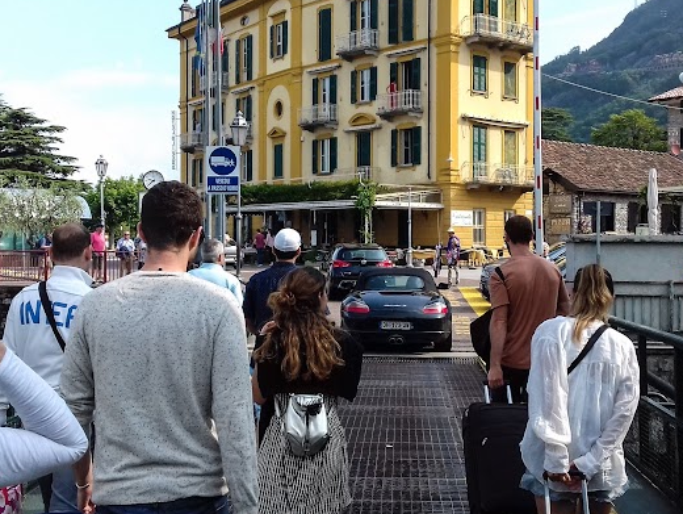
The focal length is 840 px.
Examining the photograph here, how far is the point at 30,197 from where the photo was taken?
133 feet

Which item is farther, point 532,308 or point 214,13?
point 214,13

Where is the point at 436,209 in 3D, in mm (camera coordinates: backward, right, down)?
(-38791, 4395, -2188)

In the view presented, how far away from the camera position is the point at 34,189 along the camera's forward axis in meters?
42.0

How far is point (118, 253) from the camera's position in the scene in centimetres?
3016

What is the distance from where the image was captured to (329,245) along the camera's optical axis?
41.7m

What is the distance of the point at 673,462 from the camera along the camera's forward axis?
568 cm

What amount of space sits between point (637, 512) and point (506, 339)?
4.44ft

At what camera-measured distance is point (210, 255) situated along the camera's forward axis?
6.73 meters

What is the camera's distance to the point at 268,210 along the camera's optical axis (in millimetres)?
44773

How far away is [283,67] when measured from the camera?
46.3 metres

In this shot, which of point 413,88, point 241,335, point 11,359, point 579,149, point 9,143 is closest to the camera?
point 11,359

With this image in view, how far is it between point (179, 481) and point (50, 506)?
1878mm

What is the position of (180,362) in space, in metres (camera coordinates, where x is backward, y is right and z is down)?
(-2.71, -0.51, 0.33)

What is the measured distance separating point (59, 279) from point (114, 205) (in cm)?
5600

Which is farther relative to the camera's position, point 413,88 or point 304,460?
point 413,88

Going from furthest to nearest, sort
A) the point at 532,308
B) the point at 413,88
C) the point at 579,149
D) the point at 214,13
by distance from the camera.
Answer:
the point at 579,149 → the point at 413,88 → the point at 214,13 → the point at 532,308

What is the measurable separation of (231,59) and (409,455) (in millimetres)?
45402

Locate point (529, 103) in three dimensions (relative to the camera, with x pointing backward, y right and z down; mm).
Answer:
(-41619, 9378, -7650)

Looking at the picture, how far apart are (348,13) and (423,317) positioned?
31767 millimetres

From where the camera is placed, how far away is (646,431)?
20.9 ft

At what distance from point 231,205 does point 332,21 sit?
11151 mm

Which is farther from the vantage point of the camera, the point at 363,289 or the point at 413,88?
the point at 413,88
